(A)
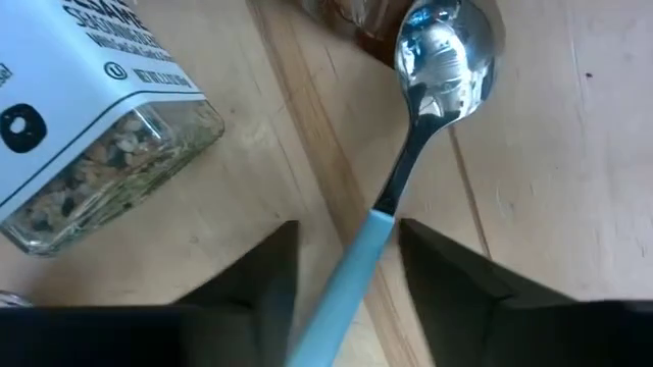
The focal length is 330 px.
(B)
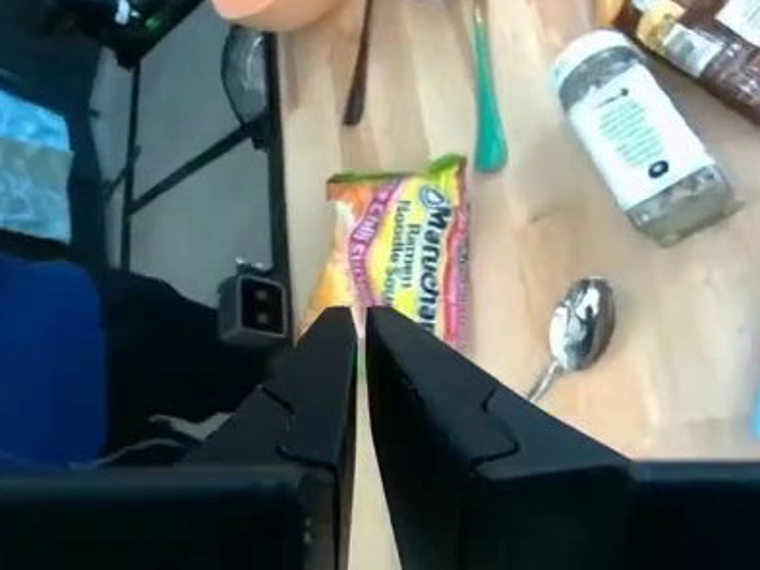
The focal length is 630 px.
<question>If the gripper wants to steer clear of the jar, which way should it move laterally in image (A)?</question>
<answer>right</answer>
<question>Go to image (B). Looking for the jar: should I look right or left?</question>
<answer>right</answer>
